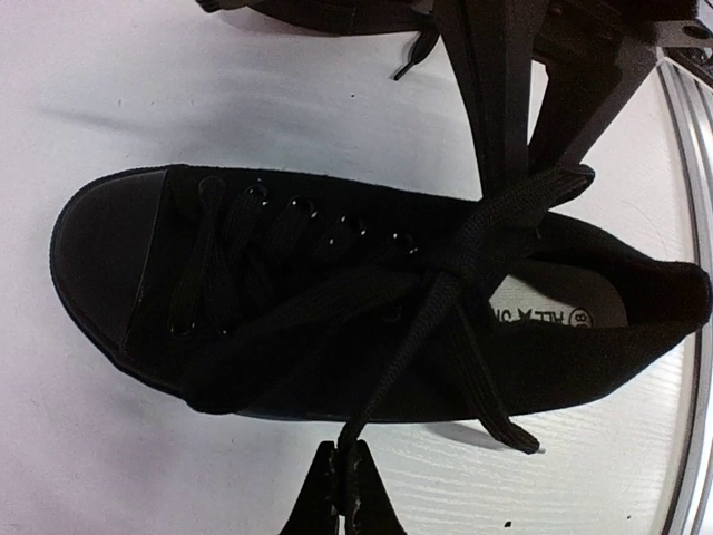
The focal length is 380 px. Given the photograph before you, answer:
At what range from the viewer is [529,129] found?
19.6 cm

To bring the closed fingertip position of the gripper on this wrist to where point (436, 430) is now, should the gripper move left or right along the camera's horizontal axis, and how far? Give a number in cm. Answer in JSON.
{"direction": "right", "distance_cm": 3.6}

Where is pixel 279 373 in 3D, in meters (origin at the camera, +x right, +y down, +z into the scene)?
(-0.020, 0.033, 0.105)

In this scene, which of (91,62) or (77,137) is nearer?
(77,137)

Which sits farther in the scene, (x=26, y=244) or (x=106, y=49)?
(x=106, y=49)

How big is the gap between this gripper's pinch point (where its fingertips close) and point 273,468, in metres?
0.06

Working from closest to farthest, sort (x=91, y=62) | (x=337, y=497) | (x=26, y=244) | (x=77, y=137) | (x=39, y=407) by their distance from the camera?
(x=337, y=497) < (x=39, y=407) < (x=26, y=244) < (x=77, y=137) < (x=91, y=62)

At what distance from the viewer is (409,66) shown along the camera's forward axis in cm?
20.0

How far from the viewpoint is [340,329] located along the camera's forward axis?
0.10m

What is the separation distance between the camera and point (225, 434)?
0.13m

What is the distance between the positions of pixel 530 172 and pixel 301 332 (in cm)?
8.9

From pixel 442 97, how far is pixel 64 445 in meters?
0.26

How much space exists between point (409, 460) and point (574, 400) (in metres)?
0.07

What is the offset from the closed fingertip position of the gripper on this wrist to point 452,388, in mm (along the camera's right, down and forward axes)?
(32, -13, 15)

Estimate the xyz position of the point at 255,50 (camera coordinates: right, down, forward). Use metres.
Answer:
(-0.055, -0.126, 0.200)

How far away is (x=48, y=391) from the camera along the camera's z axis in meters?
0.13

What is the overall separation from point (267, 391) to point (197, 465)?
0.06 m

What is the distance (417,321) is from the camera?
92 millimetres

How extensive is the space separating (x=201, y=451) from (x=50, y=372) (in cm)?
8.4

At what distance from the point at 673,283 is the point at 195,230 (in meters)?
0.16

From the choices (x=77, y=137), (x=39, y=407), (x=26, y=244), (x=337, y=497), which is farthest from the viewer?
(x=77, y=137)

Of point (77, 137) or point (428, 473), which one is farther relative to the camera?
point (77, 137)

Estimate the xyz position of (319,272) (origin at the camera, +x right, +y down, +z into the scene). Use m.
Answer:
(-0.008, 0.004, 0.110)

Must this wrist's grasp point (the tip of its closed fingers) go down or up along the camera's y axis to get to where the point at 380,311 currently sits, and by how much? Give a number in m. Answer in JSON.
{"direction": "up", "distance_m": 0.038}

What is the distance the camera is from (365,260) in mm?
110

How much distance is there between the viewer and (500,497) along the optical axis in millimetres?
130

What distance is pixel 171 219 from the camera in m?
0.12
